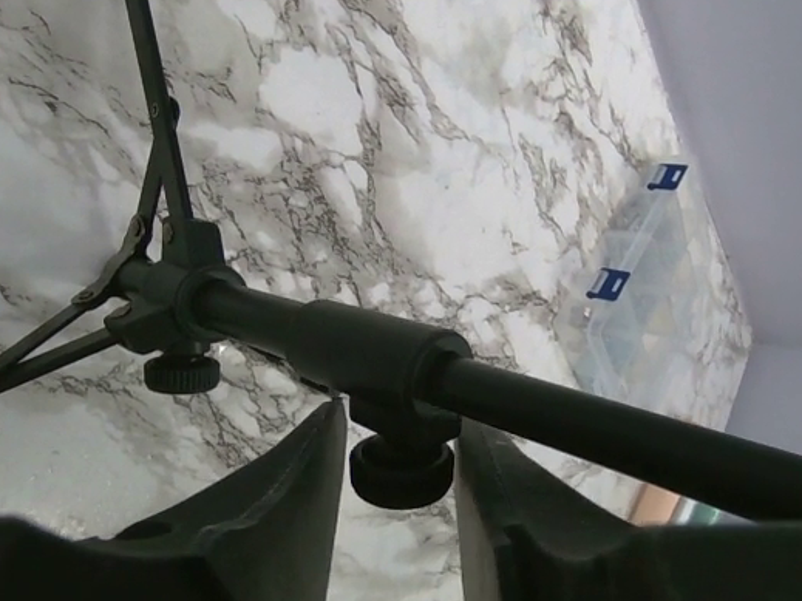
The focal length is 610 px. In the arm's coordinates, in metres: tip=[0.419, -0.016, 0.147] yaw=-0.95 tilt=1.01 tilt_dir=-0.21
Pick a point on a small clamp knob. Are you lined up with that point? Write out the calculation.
Small clamp knob: at (404, 470)
Spot straight below the gripper: (154, 334)
Error right in the image ≈ -0.019 m, ignoring height (the point only appears right of the landing spot because of the viewpoint)
Error up in the image ≈ 0.000 m
Image right, in the arm's axes = (cos(yaw), sin(yaw)) = (cos(-0.95), sin(-0.95)) = (0.582, -0.813)
Image up, in the arm's axes = (-sin(yaw), cos(yaw)) = (0.813, 0.582)
Move = error right * image right + error up * image up = -0.019 * (0.582, -0.813) + 0.000 * (0.813, 0.582) = (-0.011, 0.015) m
Goal = tip + move = (0.419, -0.016) + (-0.011, 0.015) = (0.408, -0.001) m
Distance to move = sqrt((-0.011)^2 + 0.015^2) = 0.019 m
Lined up (within 0.02 m)? 0.019 < 0.02, so yes
